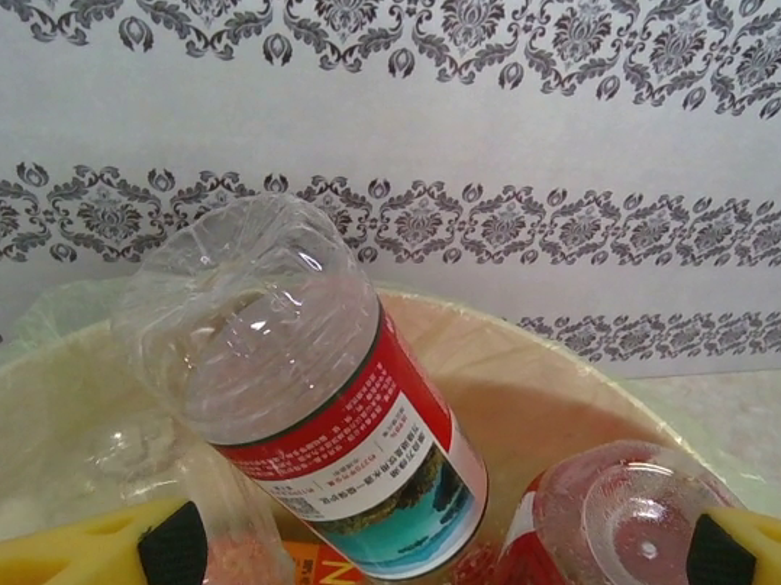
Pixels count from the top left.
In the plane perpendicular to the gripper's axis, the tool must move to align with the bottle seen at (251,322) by 4.6 cm left and 1.4 cm up.
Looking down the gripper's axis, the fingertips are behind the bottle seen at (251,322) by 5.0 cm.
